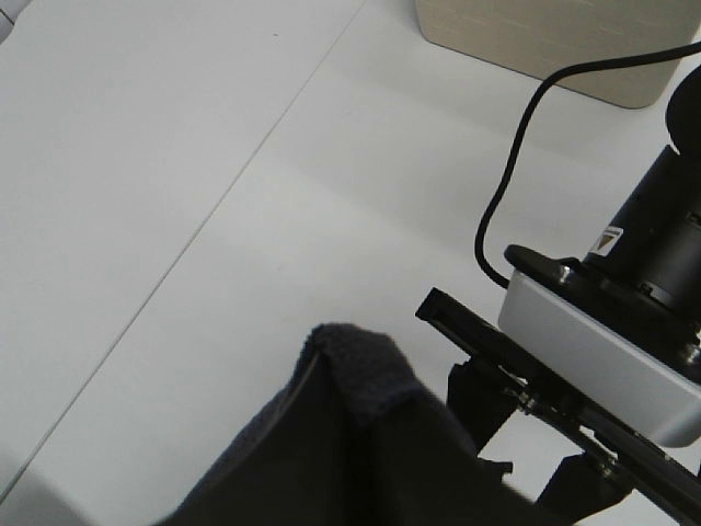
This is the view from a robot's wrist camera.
Query: The point at (420, 36): more than 400mm from the lens or not? Yes or no?
Result: yes
Query: Depth reading at the point at (444, 285) (millimeters)? No need to be exact.
Result: 585mm
Query: Between the point at (391, 412) and the point at (254, 278), which is at greater depth?
Result: the point at (254, 278)
Query: Estimate depth: the point at (190, 452). I need it in millimeters. No need to be exact.
Result: 564mm
Query: How far does the camera sit from the point at (611, 150) (millimeters)? No need to be exact.
Result: 615mm
Query: Could you work out the distance between the point at (391, 412) and the point at (254, 278) (millimeters)? No need to be exact.
Result: 565mm
Query: need distance the point at (190, 452) to the point at (652, 112)
I need it in millimeters. No need to be exact.
Result: 632mm
